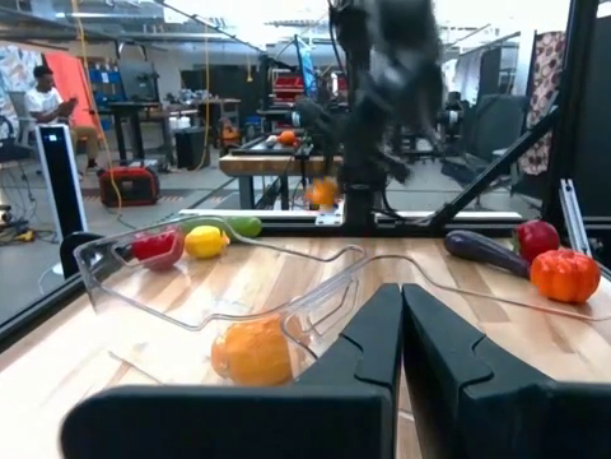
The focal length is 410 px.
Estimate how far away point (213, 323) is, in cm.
47.6
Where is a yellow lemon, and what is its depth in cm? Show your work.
Location: (204, 244)
Edges: (192, 255), (218, 229)
Apparent size = √((218 - 192)² + (255 - 229)²) = 37 px
True size ≈ 5.6 cm
Distance = focal length × true size / apparent size = 410 × 5.6 / 37 = 62.1 cm
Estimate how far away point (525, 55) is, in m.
4.308
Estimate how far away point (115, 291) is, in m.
0.542
